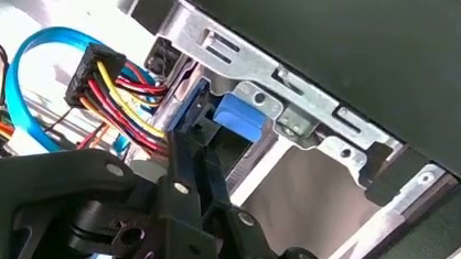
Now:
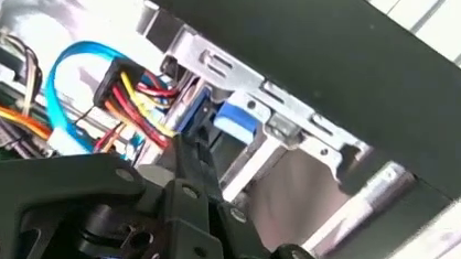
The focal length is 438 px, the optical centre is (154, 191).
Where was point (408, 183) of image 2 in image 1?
[449, 187]
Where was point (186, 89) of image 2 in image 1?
[177, 84]
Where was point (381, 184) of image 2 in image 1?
[414, 189]
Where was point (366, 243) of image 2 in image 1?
[397, 258]
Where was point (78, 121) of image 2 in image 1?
[55, 125]
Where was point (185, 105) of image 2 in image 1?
[177, 102]
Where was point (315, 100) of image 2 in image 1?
[343, 90]
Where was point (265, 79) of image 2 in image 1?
[279, 65]
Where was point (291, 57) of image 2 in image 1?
[313, 36]
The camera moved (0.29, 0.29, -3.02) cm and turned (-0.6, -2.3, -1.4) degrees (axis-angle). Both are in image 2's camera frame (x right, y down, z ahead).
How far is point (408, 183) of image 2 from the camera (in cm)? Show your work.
Same point in image 1: (449, 187)
Lens distortion: small
Without the rotation = (449, 187) rotated by (0.6, 2.3, 1.4) degrees = (475, 190)
Shift in x = 475 - 408 = 67 px
Pixels from centre = 475 - 154 = 321 px
Depth = (focal length * move right - pixels from centre * move ahead) / shift = (438 * 0.29 - 321 * (-3.02)) / 67 = (127.02 - (-969.42)) / 67 = 1096.44 / 67 = 16.4 cm
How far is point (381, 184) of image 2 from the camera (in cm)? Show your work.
Same point in image 1: (414, 189)
Lens distortion: small
Without the rotation = (414, 189) rotated by (0.6, 2.3, 1.4) degrees = (438, 191)
Shift in x = 438 - 381 = 57 px
Pixels from centre = 438 - 154 = 284 px
Depth = (focal length * move right - pixels from centre * move ahead) / shift = (438 * 0.29 - 284 * (-3.02)) / 57 = (127.02 - (-857.68)) / 57 = 984.7 / 57 = 17.3 cm
